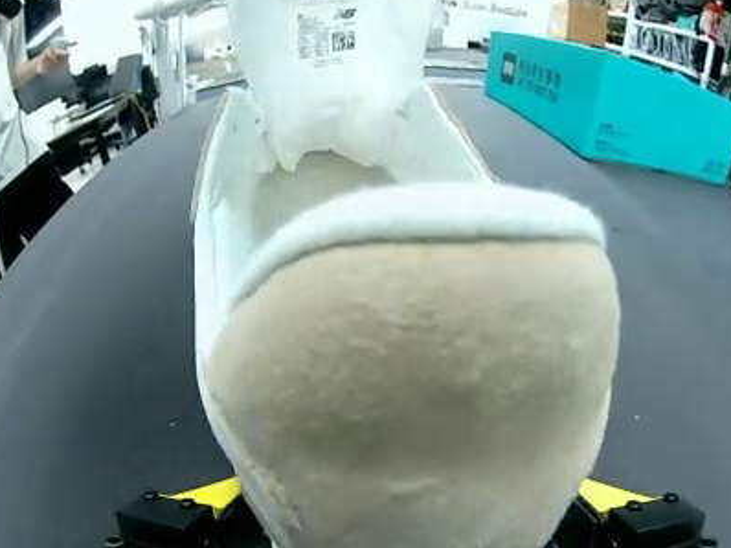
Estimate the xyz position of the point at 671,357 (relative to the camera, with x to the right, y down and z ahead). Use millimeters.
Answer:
(164, 39, 157)

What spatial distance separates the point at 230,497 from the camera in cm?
8.2

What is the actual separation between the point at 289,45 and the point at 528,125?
0.46 m

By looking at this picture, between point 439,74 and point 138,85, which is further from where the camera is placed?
point 138,85

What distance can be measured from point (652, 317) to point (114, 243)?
403mm

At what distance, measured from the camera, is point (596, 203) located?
0.30 meters

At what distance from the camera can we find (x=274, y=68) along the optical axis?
13.5 centimetres

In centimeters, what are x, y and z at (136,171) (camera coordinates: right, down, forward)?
(-30.5, -14.6, 43.8)

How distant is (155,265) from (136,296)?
0.107 ft

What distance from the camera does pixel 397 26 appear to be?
13.0 cm

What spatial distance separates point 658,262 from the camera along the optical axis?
0.745ft

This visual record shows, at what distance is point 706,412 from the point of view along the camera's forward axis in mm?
126

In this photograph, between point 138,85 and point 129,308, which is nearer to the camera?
point 129,308

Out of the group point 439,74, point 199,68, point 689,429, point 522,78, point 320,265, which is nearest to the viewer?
point 320,265

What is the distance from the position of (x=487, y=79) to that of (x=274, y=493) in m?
0.77

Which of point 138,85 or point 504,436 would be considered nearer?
point 504,436

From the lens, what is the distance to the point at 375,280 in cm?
4.3

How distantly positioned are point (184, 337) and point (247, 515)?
0.13 meters

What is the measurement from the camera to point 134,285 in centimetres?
23.0

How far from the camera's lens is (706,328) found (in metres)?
0.17

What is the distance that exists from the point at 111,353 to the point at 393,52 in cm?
20.5

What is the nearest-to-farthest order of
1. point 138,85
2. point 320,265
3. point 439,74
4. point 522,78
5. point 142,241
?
point 320,265 < point 142,241 < point 522,78 < point 439,74 < point 138,85

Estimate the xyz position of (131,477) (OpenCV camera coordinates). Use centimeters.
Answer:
(-10.2, 7.8, 12.4)
